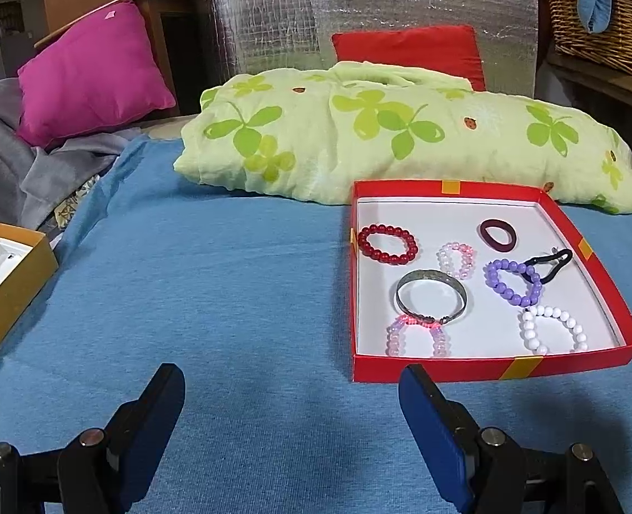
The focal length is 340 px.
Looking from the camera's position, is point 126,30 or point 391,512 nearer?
point 391,512

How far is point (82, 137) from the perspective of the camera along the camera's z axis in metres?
0.60

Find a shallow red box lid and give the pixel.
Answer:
(489, 369)

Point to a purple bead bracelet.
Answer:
(513,281)

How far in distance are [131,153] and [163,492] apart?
573 mm

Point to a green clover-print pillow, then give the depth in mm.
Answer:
(400, 135), 416 mm

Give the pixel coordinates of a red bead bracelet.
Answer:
(388, 244)

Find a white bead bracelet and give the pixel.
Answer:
(553, 329)

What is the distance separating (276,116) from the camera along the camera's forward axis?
43.4 centimetres

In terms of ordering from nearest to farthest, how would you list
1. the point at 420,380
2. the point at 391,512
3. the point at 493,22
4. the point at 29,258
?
the point at 420,380 → the point at 391,512 → the point at 29,258 → the point at 493,22

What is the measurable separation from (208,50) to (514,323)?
1059 millimetres

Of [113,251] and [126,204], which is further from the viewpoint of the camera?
[126,204]

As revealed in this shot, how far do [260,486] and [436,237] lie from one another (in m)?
0.29

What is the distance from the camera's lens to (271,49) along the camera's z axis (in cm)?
89.3

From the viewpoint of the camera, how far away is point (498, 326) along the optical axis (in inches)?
9.90

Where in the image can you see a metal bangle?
(430, 295)

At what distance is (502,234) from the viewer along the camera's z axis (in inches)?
13.78

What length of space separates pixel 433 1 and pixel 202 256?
0.95 m

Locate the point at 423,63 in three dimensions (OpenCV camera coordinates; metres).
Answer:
(0.298, -0.526, 0.786)

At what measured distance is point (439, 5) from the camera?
73.5cm

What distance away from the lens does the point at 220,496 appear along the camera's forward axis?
0.547 feet

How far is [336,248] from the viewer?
14.19 inches

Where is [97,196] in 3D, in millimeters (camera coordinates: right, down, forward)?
(-369, -110, 490)
